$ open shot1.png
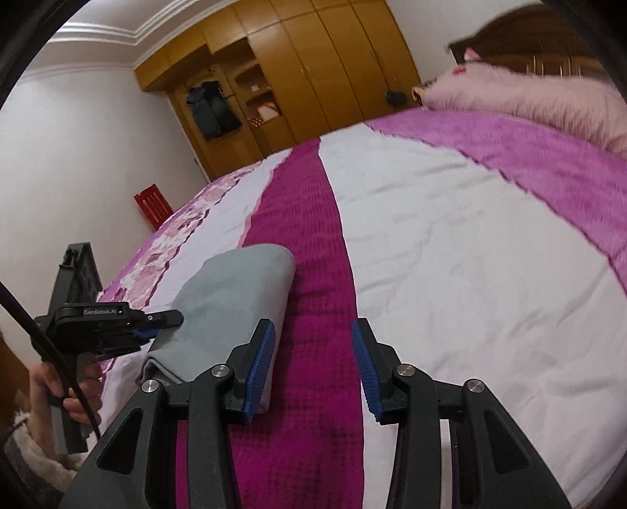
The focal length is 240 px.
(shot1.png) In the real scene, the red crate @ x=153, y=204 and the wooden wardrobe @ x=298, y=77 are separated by two hundred one centimetres, point to point.
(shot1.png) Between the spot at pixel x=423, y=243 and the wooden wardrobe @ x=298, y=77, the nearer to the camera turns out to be the spot at pixel x=423, y=243.
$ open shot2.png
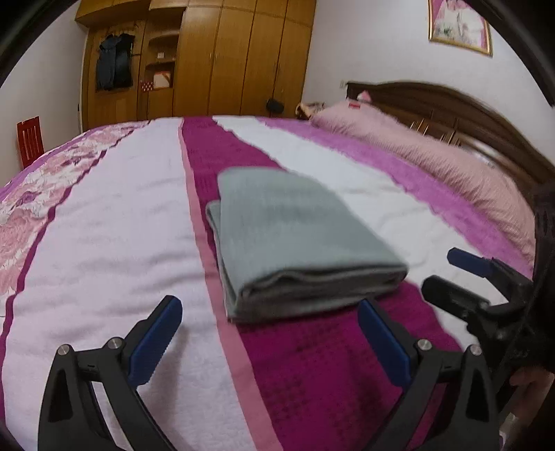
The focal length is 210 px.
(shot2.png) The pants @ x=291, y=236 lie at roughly sixteen centimetres from the camera.
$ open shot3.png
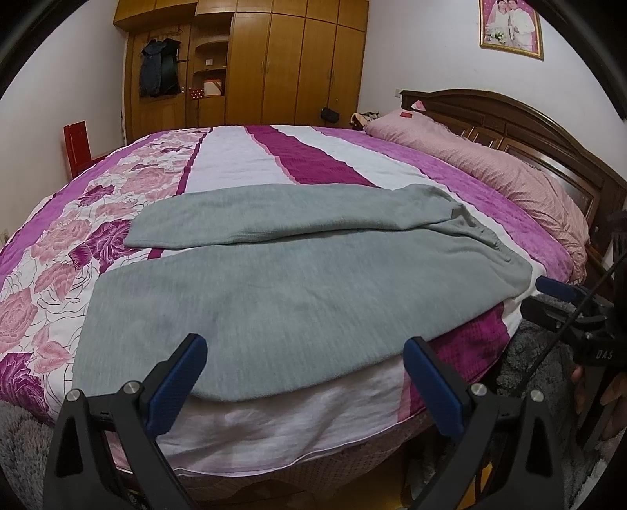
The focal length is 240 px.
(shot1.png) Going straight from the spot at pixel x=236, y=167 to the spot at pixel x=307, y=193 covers three hundred fourteen centimetres.
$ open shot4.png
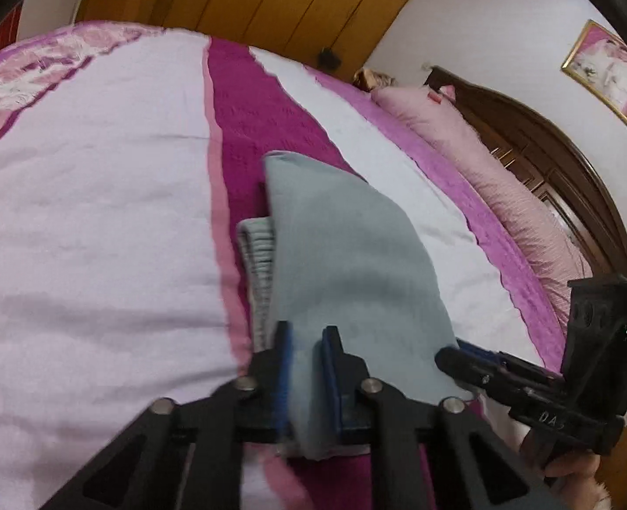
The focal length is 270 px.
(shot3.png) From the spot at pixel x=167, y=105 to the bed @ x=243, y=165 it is three hundred ten centimetres.
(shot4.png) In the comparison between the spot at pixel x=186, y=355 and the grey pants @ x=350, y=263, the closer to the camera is the spot at pixel x=186, y=355.
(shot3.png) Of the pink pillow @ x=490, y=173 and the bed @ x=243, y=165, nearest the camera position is the bed.
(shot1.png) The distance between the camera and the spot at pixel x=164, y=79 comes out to two hundred six centimetres.
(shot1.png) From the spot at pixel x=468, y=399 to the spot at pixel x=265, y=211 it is fifty-one centimetres.
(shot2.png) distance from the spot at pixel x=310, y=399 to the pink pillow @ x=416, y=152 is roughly one hundred two centimetres
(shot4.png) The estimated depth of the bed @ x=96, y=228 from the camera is eleven centimetres.
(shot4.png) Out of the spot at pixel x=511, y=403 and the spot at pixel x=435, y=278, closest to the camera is the spot at pixel x=511, y=403.
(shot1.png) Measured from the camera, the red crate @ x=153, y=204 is one hundred ninety-five centimetres away.
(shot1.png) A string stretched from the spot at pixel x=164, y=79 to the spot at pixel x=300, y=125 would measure two hundred eight centimetres.
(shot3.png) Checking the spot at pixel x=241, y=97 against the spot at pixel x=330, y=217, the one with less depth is the spot at pixel x=330, y=217.
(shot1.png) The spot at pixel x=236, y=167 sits three hundred eighteen centimetres from the camera.
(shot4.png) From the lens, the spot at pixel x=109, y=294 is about ten centimetres away.
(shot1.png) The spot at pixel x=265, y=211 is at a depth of fifty-two centimetres.
